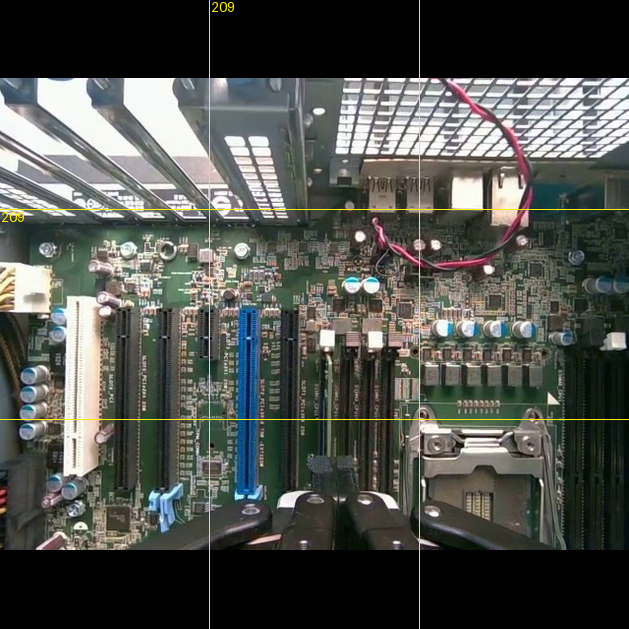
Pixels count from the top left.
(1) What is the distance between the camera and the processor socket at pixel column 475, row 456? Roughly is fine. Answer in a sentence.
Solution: The distance from the camera to the processor socket at pixel column 475, row 456 is 19cm.
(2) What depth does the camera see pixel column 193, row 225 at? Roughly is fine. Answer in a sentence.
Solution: Pixel column 193, row 225 lies at roughly 20cm from the camera.
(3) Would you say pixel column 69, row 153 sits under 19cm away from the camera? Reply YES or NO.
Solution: YES
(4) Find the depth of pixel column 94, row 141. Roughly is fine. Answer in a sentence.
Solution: The depth of pixel column 94, row 141 is 11cm.
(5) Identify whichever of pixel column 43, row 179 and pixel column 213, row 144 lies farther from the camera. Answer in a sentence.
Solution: Of pixel column 43, row 179 and pixel column 213, row 144, the more distant from the viewpoint is pixel column 43, row 179.
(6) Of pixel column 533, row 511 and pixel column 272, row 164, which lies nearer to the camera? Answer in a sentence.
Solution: Looking at pixel column 533, row 511 and pixel column 272, row 164, what sits nearer the lens is pixel column 272, row 164.
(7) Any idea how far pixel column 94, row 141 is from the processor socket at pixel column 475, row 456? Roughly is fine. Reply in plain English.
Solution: Straight-line distance, pixel column 94, row 141 to the processor socket at pixel column 475, row 456: 20cm.
